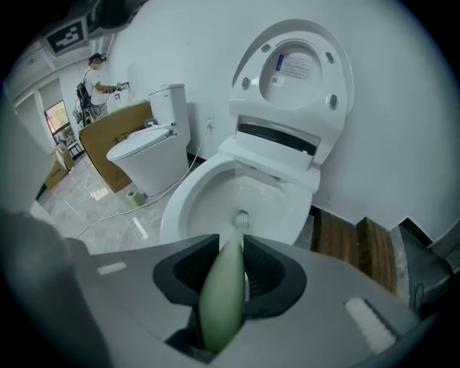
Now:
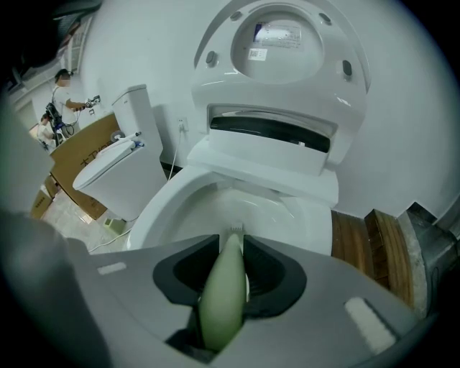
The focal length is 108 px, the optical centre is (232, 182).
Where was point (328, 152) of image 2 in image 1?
[313, 155]
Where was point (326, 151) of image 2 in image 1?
[312, 155]
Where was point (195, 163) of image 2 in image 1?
[223, 152]
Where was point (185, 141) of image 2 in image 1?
[210, 136]
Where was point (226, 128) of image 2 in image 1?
[248, 132]
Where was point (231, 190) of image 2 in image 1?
[244, 177]
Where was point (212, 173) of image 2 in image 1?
[234, 161]
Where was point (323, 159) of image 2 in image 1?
[309, 159]
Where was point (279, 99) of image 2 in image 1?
[285, 119]
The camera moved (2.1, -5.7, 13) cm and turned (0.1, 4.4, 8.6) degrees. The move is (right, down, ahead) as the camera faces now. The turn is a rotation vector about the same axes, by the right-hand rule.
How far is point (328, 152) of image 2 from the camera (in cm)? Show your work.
In image 1: (313, 155)
Lens distortion: too large to triangulate
Estimated depth ≈ 18.0 cm
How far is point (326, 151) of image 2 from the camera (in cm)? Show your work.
In image 1: (312, 155)
Lens distortion: too large to triangulate
Estimated depth ≈ 18.0 cm
